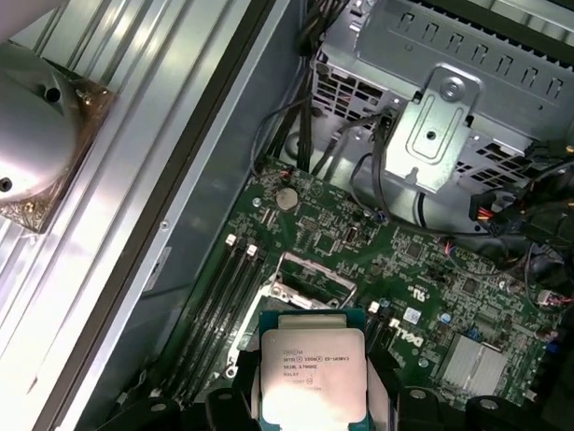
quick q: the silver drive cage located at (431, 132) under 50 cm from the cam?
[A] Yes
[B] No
[A]
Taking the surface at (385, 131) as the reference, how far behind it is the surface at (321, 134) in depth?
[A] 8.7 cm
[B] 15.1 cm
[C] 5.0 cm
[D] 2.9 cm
[A]
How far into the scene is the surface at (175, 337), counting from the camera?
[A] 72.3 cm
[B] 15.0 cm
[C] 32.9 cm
[C]
